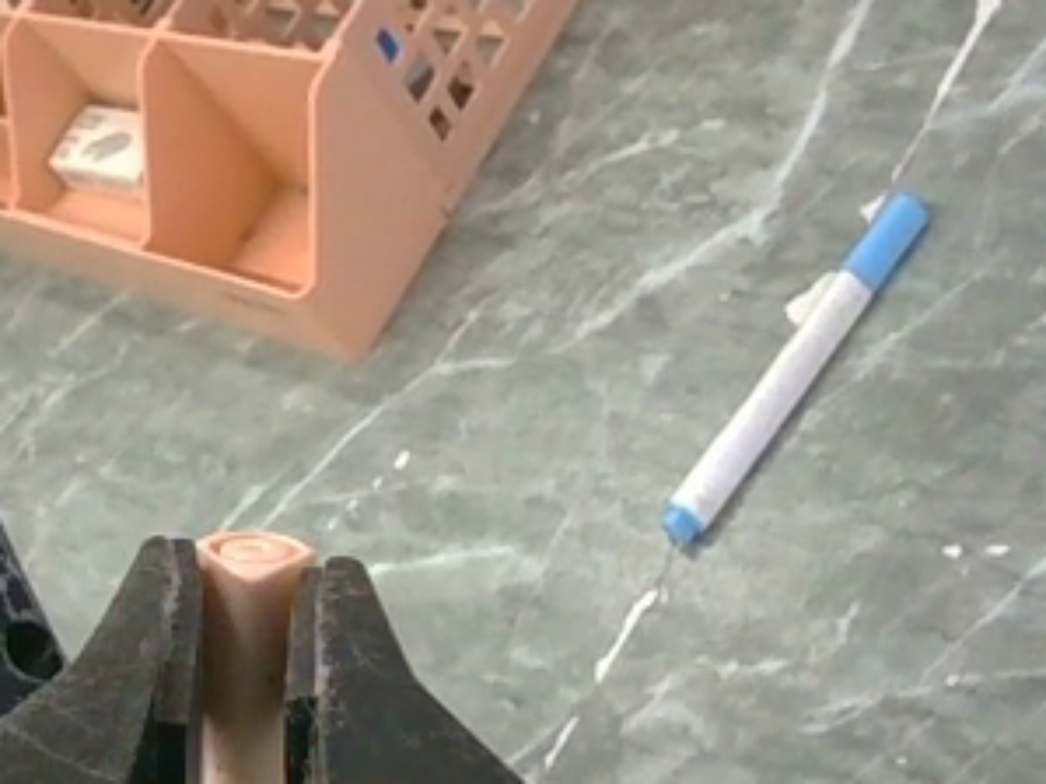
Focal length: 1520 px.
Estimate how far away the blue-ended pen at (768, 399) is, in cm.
45.3
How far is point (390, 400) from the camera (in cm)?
51.3
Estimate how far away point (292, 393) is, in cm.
53.5
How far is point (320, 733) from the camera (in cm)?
9.6
